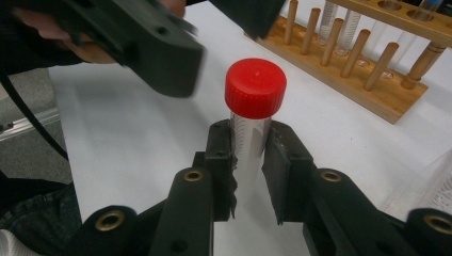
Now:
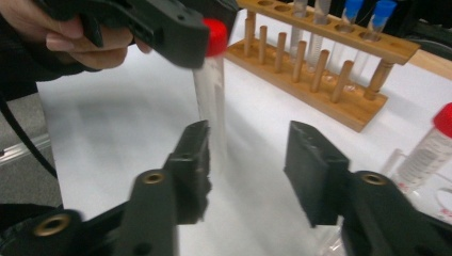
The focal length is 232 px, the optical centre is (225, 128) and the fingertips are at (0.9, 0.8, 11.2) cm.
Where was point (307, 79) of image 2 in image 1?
[337, 63]
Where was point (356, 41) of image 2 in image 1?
[403, 20]
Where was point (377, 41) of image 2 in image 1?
[430, 20]
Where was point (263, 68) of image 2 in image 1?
[288, 49]
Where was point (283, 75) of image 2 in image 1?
[310, 57]
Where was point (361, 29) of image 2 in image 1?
[411, 7]
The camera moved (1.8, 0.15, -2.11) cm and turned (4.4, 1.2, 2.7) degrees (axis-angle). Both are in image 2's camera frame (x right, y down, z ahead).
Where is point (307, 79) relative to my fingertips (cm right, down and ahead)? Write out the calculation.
Same point in image 1: (337, 63)
Lens distortion: small
With the camera's turn undone = (337, 63) rotated by (-4.4, -1.2, -2.7) degrees = (326, 77)
Parallax in x = 326 - 307 = 19 px
Pixels from centre = 326 - 225 = 101 px
Depth = (focal length * move right - pixels from centre * move ahead) / parallax = (232 * 1.8 - 101 * (-2.11)) / 19 = (417.6 - (-213.11)) / 19 = 630.71 / 19 = 33.2 cm
Right of the camera ≈ 11.9 cm
Down from the camera ≈ -7.1 cm
Offset = (right, down, depth) - fingertips = (11.9, -7.1, 33.2) - (0.9, 0.8, 11.2) = (11.0, -7.9, 22.0) cm
Between the fingers? no
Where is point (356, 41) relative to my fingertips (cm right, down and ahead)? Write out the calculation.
Same point in image 1: (403, 20)
Lens distortion: small
With the camera's turn undone = (403, 20) rotated by (-4.4, -1.2, -2.7) degrees = (385, 35)
Parallax in x = 385 - 356 = 29 px
Pixels from centre = 385 - 225 = 160 px
Depth = (focal length * move right - pixels from centre * move ahead) / parallax = (232 * 1.8 - 160 * (-2.11)) / 29 = (417.6 - (-337.6)) / 29 = 755.2 / 29 = 26.0 cm
Right of the camera ≈ 14.8 cm
Down from the camera ≈ -9.9 cm
Offset = (right, down, depth) - fingertips = (14.8, -9.9, 26.0) - (0.9, 0.8, 11.2) = (13.9, -10.7, 14.8) cm
Between the fingers? no
